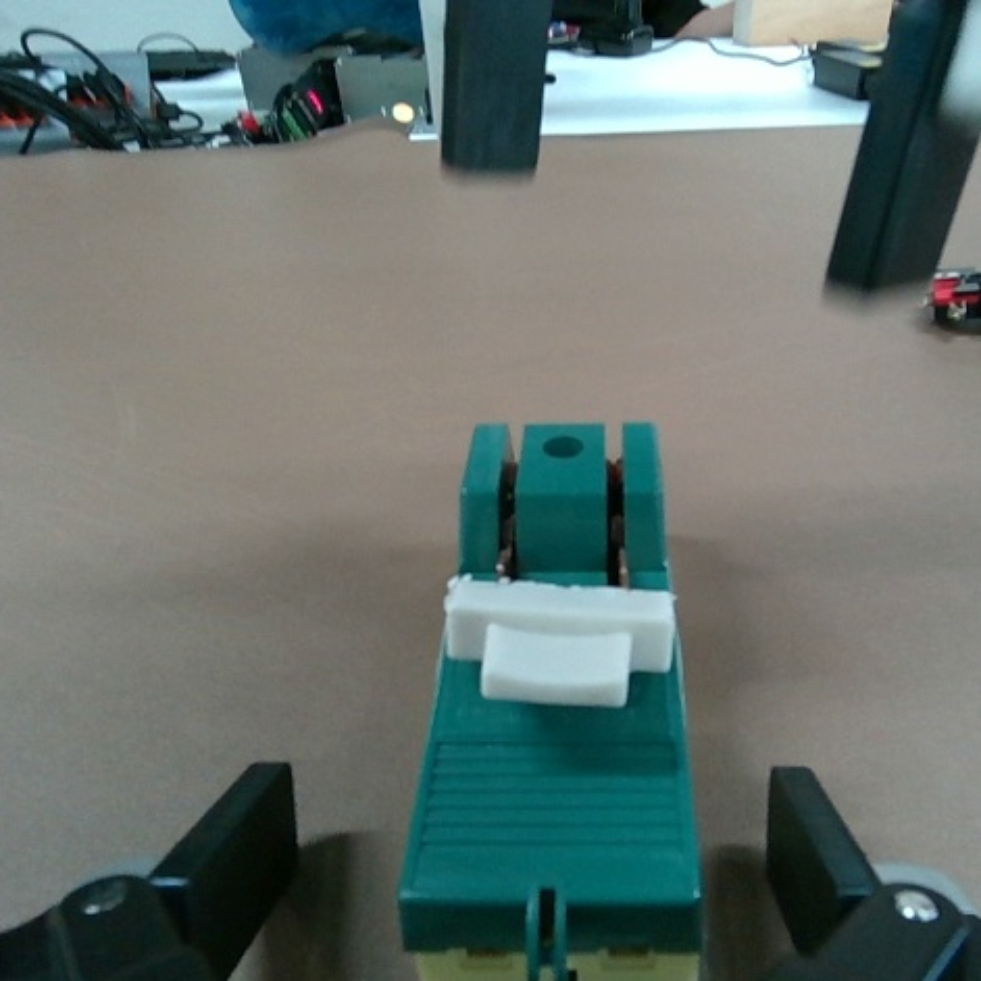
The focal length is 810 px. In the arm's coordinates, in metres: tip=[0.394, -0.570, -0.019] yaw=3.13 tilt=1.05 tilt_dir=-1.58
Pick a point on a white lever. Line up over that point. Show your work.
White lever: pixel (557, 663)
Where the gripper would land: (530, 814)
Offset right in the picture ≈ 0.008 m
Offset up in the picture ≈ -0.010 m (as if seen from straight overhead; perspective puts the point's pixel above the landing spot)
Picture right, in the arm's axes = (cos(yaw), sin(yaw)) = (cos(3.13), sin(3.13)) = (-1.000, 0.012)
Picture up, in the arm's axes = (-sin(yaw), cos(yaw)) = (-0.012, -1.000)
Move = offset right * picture right + offset up * picture up = 0.008 * (-1.000, 0.012) + (-0.010) * (-0.012, -1.000) = (-0.008, 0.010) m
New position = tip + move = (0.394, -0.570) + (-0.008, 0.010) = (0.386, -0.560) m
Distance to move = sqrt((-0.008)^2 + 0.010^2) = 0.013 m
Already lined up (within 0.02 m)? 0.013 < 0.02, so yes
